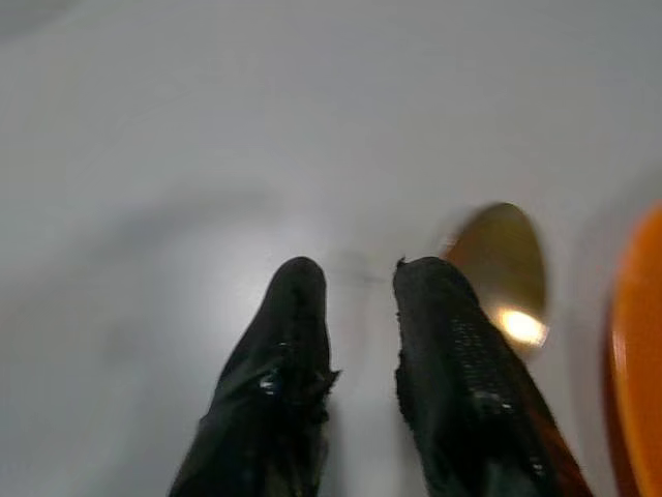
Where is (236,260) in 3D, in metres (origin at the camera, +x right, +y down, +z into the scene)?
(-0.033, 0.005, 0.144)

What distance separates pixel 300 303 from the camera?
78mm

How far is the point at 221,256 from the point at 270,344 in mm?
83

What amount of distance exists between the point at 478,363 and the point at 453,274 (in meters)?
0.026

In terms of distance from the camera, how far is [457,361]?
62mm

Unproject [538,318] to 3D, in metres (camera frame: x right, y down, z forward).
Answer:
(0.063, 0.022, 0.130)

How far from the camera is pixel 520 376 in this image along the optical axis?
0.204 feet

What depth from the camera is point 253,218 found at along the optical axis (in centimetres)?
15.3

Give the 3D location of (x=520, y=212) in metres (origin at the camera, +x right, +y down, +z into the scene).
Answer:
(0.069, -0.012, 0.155)

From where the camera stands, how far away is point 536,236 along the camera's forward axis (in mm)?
150

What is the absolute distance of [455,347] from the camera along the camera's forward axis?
6.4 cm

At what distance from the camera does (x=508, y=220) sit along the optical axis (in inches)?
5.90

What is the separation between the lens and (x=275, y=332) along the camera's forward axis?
6.9cm

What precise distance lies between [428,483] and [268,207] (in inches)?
4.30

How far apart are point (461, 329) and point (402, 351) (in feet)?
0.100

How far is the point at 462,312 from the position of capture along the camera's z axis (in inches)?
2.76

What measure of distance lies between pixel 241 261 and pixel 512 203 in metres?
0.105
